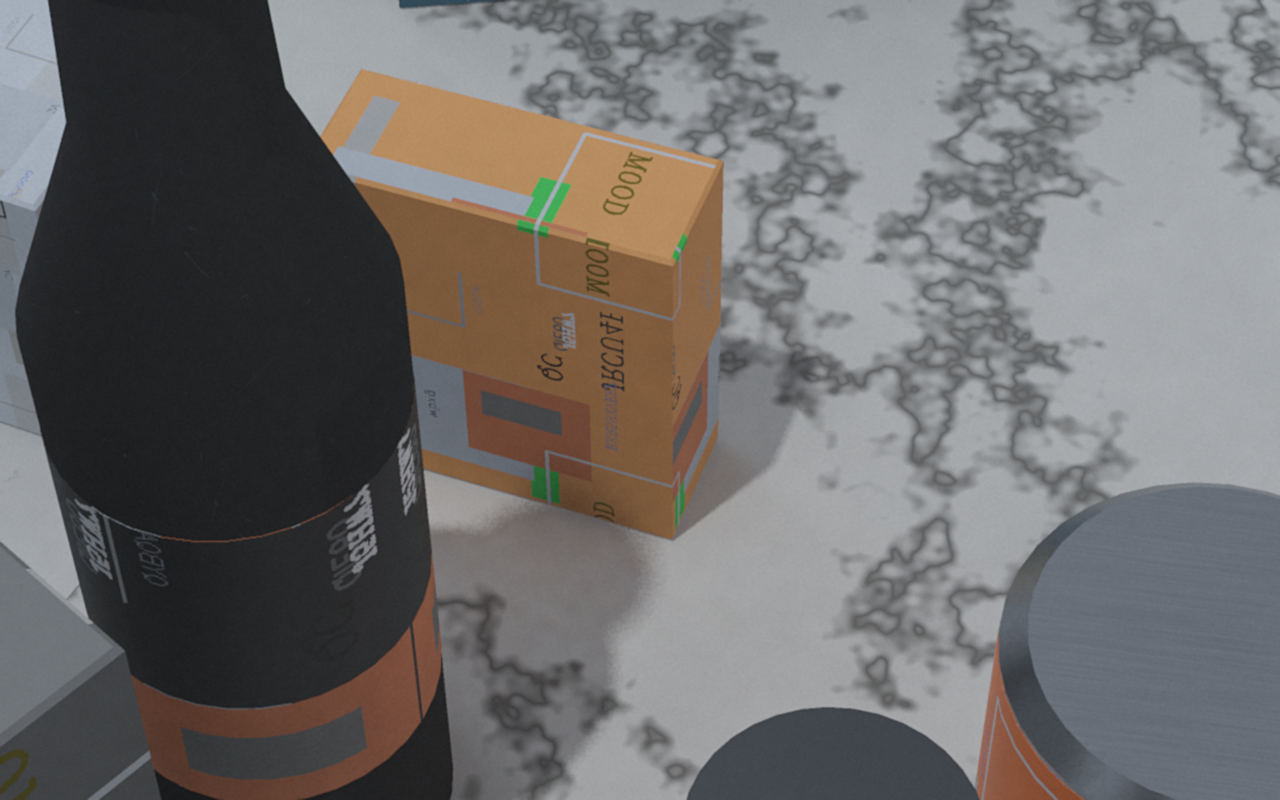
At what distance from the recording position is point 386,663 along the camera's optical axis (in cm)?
50.1

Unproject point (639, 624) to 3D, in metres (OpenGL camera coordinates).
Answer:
(0.000, -0.044, -0.587)

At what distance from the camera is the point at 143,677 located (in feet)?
1.620

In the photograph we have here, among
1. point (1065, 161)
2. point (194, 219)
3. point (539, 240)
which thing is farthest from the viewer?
point (1065, 161)

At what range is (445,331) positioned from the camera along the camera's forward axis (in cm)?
57.5

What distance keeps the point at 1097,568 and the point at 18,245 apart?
0.763 feet

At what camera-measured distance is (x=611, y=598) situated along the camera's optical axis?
0.591m

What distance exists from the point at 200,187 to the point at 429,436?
0.622 ft

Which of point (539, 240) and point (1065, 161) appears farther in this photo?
point (1065, 161)

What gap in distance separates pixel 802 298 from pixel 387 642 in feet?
0.578

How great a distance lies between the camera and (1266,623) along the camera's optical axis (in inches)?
17.20

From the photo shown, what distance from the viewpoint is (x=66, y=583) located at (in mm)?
594

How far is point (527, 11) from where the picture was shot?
0.701 meters

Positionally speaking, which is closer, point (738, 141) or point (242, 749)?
point (242, 749)

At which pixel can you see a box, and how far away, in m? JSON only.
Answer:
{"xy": [548, 296], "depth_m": 0.556}

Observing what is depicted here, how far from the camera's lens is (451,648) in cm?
58.4

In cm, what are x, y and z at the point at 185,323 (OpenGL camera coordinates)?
(-6.6, 1.1, -42.9)

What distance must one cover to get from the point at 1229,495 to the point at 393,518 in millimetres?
132
